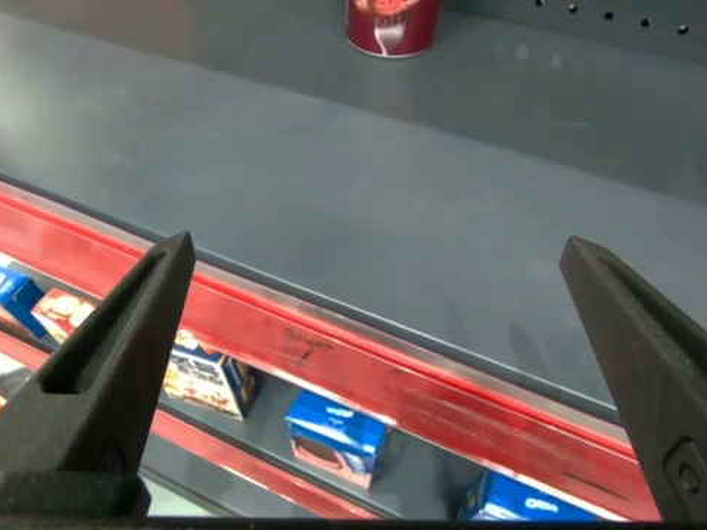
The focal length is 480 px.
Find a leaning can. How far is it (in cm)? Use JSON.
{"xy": [392, 22], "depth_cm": 33.6}
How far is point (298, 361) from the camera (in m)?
0.255
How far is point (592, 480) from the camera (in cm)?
22.3
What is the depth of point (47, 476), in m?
0.062
